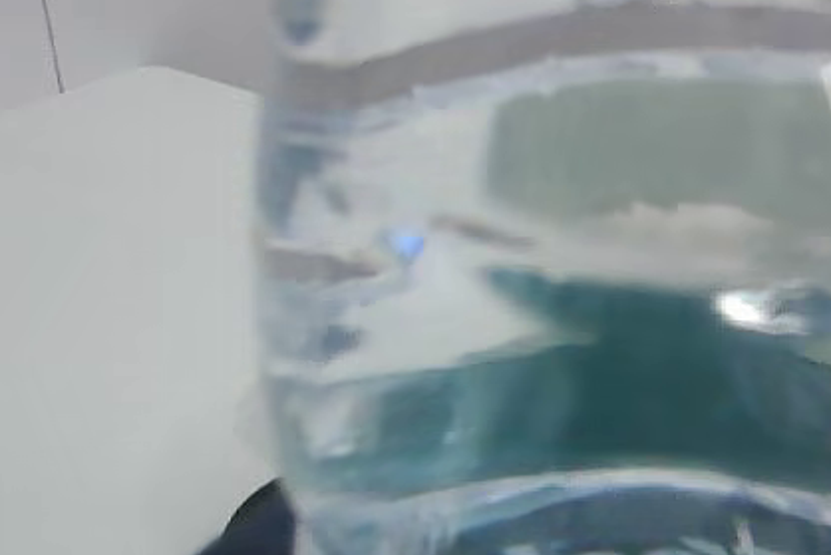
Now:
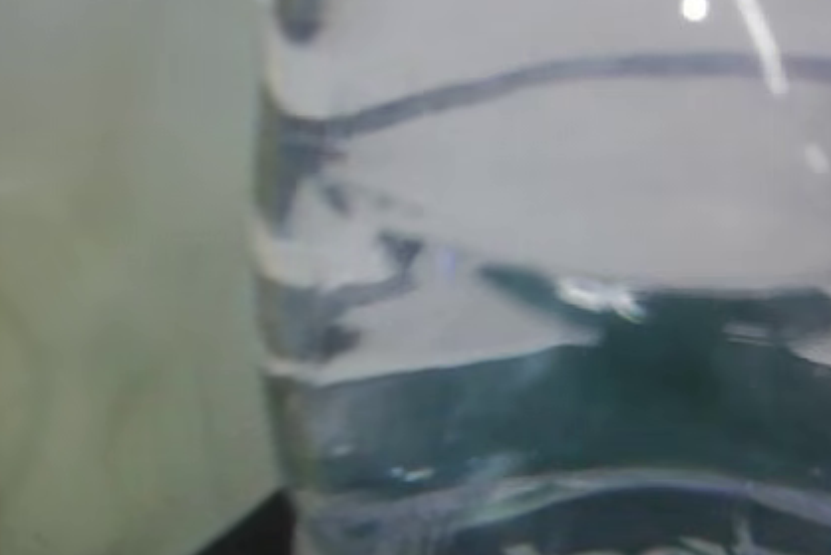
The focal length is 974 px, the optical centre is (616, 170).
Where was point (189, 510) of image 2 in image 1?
out of view
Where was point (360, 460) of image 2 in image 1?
on the gripper
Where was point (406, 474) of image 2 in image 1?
on the gripper
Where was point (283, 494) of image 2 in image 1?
on the gripper
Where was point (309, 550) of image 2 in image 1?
on the gripper
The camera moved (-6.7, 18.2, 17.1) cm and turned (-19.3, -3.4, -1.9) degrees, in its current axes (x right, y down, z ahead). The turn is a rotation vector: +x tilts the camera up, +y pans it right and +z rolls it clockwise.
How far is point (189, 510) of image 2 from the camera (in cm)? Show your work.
Same point in image 1: out of view, so can't triangulate
Estimated depth ≈ 17.1 cm
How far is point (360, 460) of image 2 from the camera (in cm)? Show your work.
Same point in image 1: it moves with the camera, so can't triangulate
Estimated depth ≈ 9.1 cm
